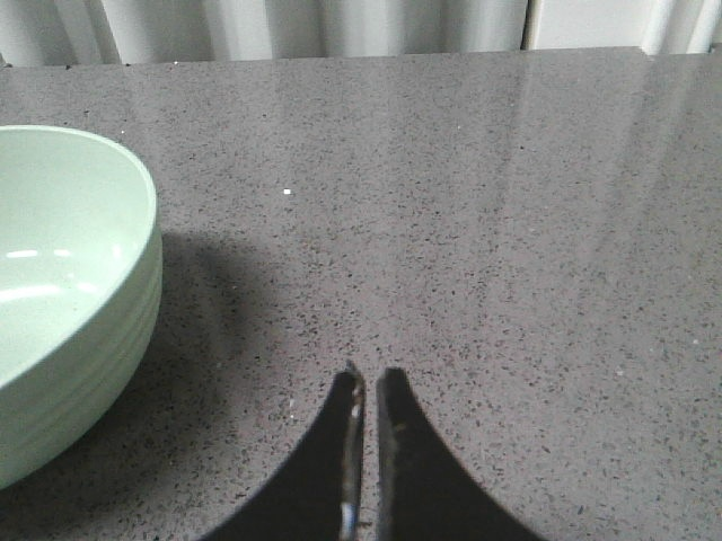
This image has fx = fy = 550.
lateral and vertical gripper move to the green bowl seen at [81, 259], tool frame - Left: 157 millimetres and down: 39 millimetres
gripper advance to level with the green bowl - 196 millimetres
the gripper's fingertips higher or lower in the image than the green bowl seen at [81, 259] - Lower
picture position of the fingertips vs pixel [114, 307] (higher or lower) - Lower
